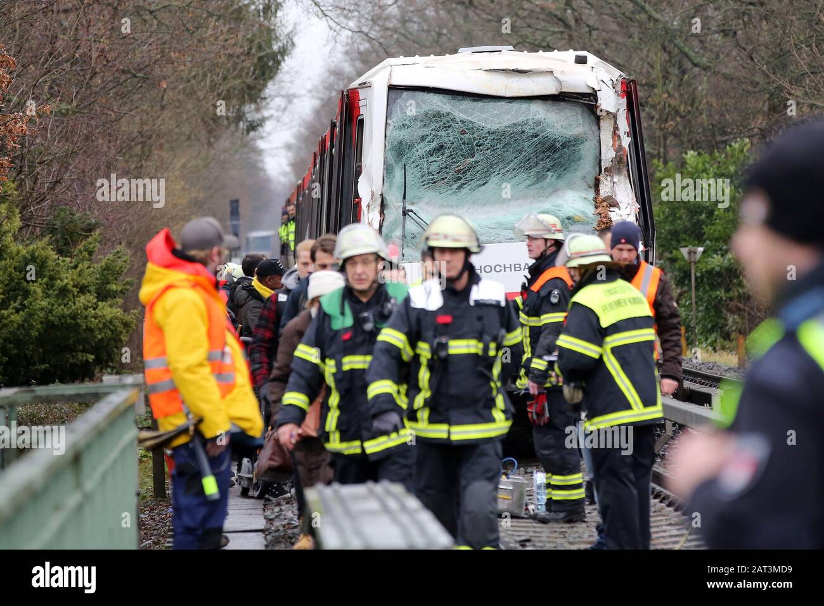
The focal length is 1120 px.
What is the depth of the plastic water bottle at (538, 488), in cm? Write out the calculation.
Edge pixels: (538, 470), (540, 511)
True size ≈ 30.1 cm
Size in the image = √((540 − 538)² + (511 − 470)²) = 41 px
Depth = focal length × true size ÷ size in the image = 1120 × 30.1 ÷ 41 = 822.2 cm
